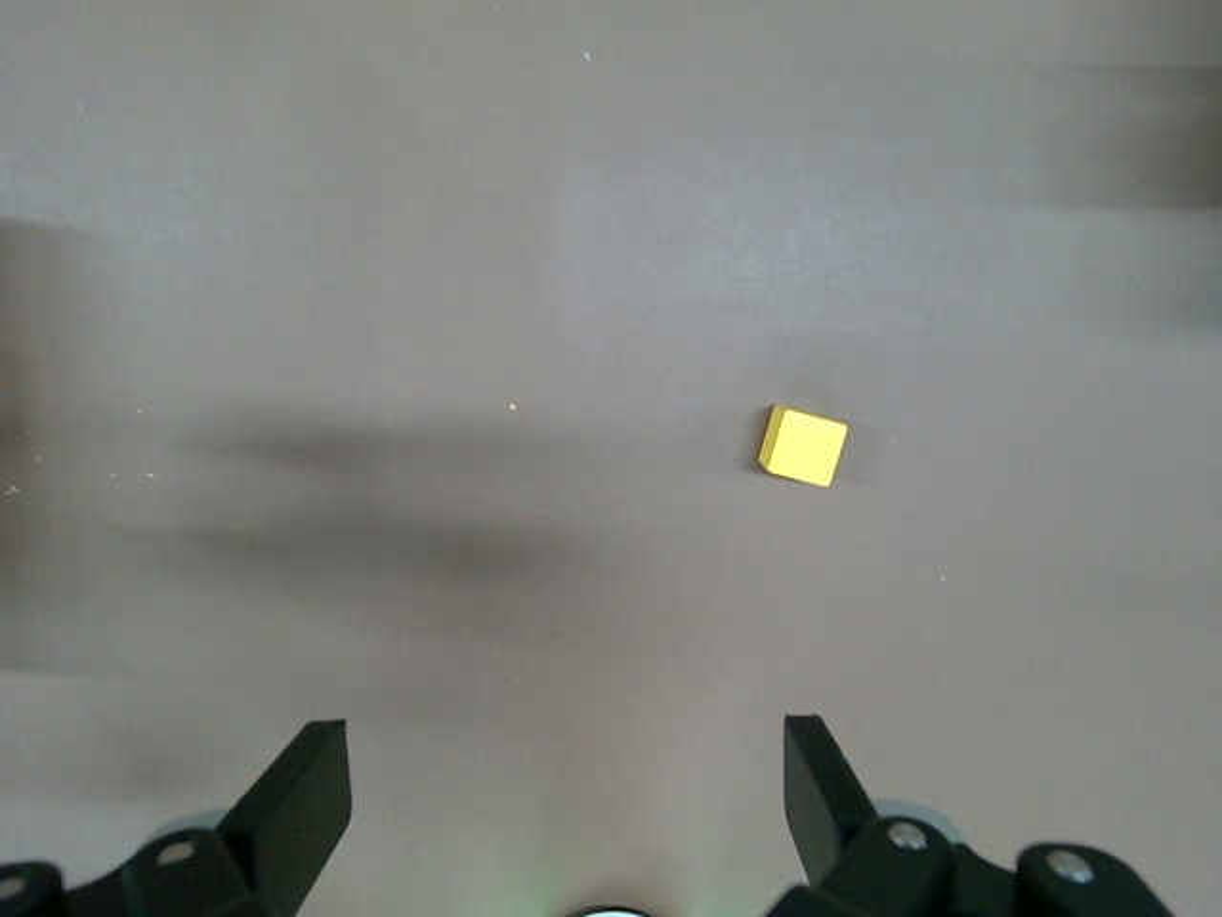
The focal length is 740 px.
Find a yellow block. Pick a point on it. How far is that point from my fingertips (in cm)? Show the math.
Where the fingertips would meet: pixel (567, 730), depth ~ 16.4 cm
Yellow block: pixel (804, 444), depth ~ 55.6 cm
Forward = object depth - fingertip depth = 55.6 - 16.4 = 39.2 cm
Right of the fingertips ~ 15.3 cm
Down from the fingertips ~ -7.3 cm
Straight-line distance = sqrt(forward**2 + right**2 + down**2) = sqrt(39.2**2 + 15.3**2 + (-7.3)**2) = 42.7 cm
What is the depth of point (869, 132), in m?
0.558
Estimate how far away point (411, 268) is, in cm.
58.7
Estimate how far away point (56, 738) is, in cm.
67.8
